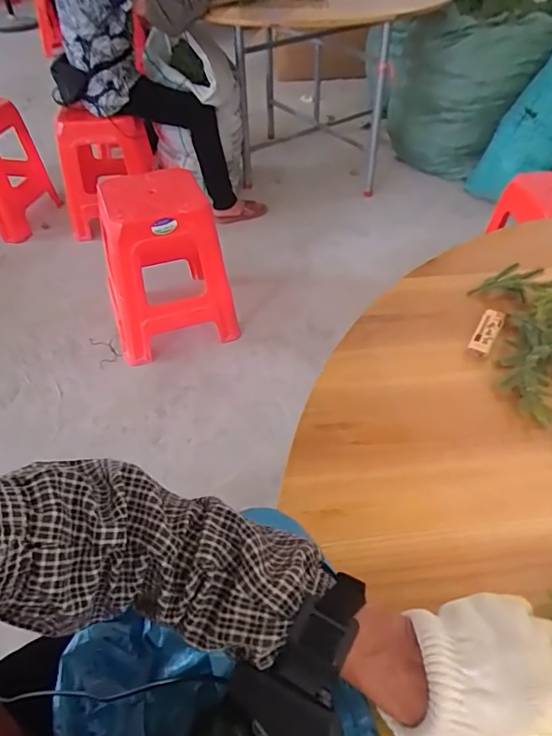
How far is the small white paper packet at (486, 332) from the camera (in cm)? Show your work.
Endpoints: (497, 310), (476, 352)
True size ≈ 5.3 cm
Size in the image = √((497 − 476)² + (352 − 310)²) = 47 px
Focal length ≈ 520 px
Depth = focal length × true size / size in the image = 520 × 5.3 / 47 = 58.6 cm
